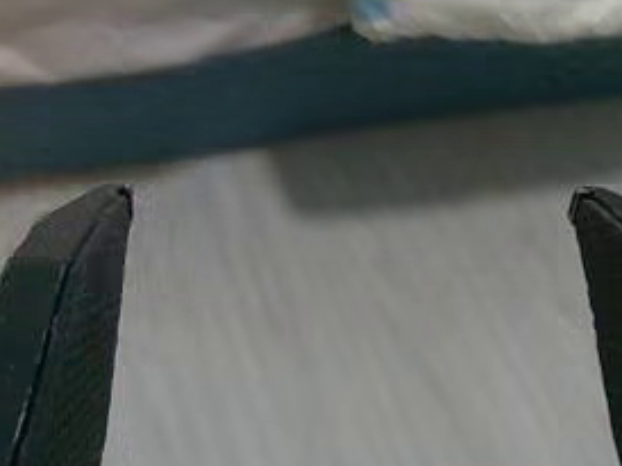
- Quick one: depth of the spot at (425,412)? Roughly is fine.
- 0.94 m.
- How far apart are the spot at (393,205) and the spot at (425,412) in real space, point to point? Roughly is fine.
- 0.26 m.
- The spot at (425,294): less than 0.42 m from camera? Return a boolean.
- False
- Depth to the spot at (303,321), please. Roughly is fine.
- 0.98 m.
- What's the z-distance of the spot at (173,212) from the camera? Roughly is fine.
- 1.03 m.
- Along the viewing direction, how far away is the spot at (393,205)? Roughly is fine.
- 1.10 m.
